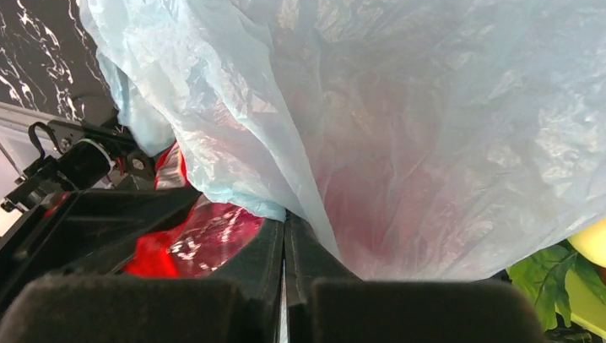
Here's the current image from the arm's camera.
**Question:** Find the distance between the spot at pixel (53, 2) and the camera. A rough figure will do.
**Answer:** Along the camera's viewing axis, the spot at pixel (53, 2) is 40 cm out.

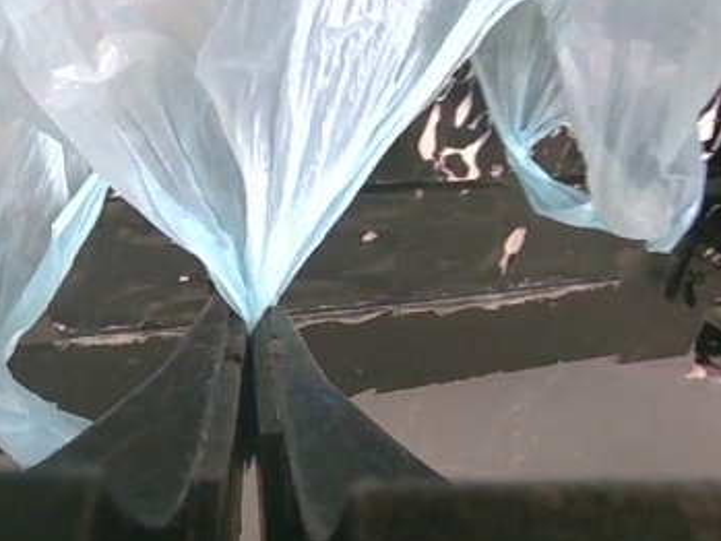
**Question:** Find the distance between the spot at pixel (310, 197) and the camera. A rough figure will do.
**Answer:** Along the camera's viewing axis, the spot at pixel (310, 197) is 13 cm out.

